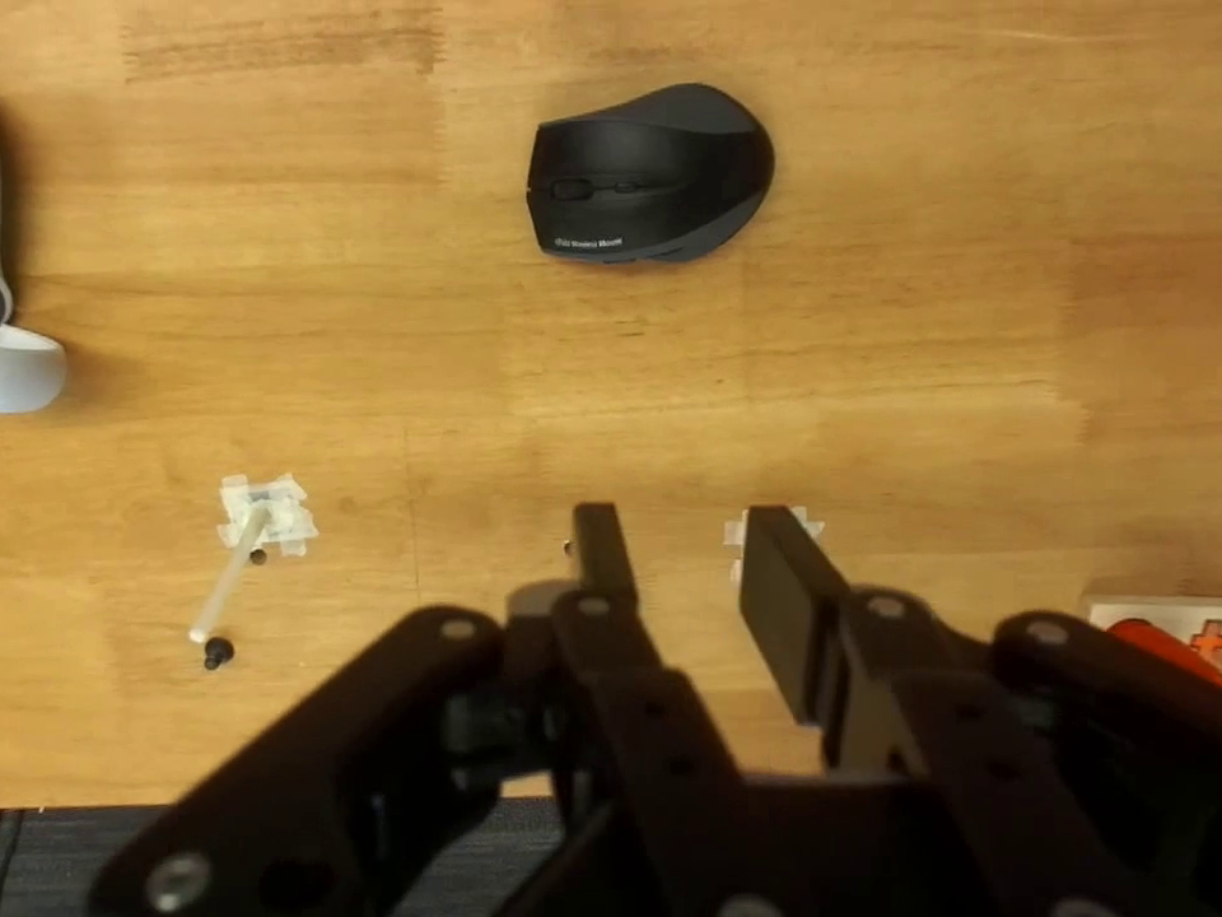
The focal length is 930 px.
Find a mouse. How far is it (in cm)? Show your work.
Location: (649, 173)
Opposite edges: (529, 217), (771, 146)
Size in pixels = √((771 − 529)² + (217 − 146)²) = 252 px
Real size ≈ 10.4 cm
Distance from the camera = focal length × real size / size in pixels = 930 × 10.4 / 252 = 38.4 cm
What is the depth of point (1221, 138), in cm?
40.1
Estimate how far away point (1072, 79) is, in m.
0.394
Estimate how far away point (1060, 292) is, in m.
0.424
